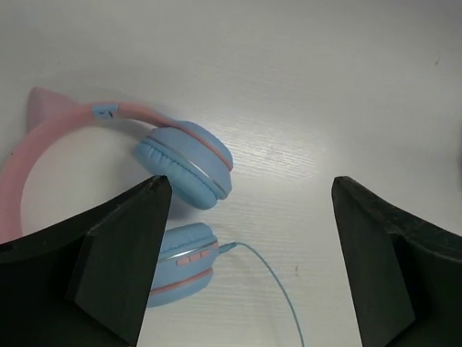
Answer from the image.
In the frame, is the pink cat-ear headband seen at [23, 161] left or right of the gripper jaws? left
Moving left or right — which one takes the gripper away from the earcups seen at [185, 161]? right
